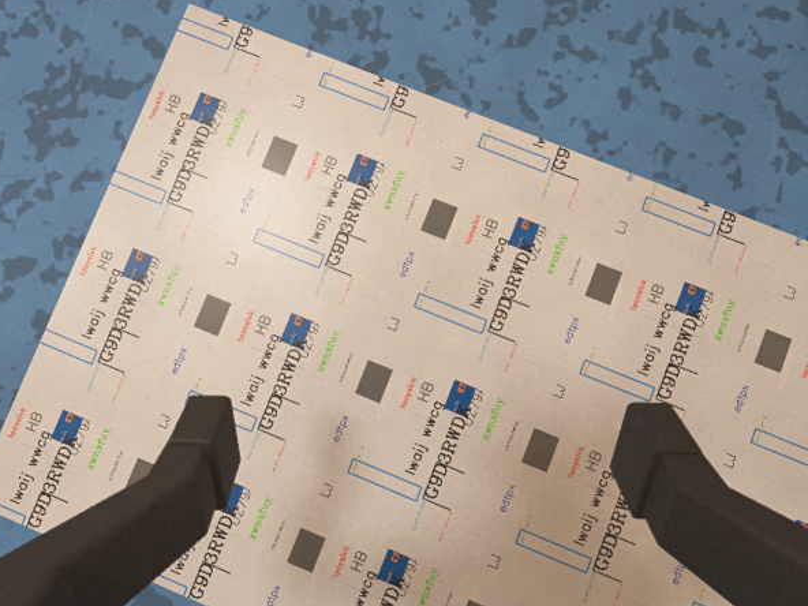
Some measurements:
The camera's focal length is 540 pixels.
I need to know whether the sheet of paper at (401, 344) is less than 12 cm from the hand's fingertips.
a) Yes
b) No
a)
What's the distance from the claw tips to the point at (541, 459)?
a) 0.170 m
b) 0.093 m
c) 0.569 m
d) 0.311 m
b)
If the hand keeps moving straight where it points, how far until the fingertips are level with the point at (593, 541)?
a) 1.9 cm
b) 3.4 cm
b)
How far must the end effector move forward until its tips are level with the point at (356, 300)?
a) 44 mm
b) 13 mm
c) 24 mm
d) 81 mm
d)
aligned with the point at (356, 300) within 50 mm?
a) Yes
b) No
a)
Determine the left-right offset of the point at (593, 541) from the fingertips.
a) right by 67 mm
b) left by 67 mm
a)
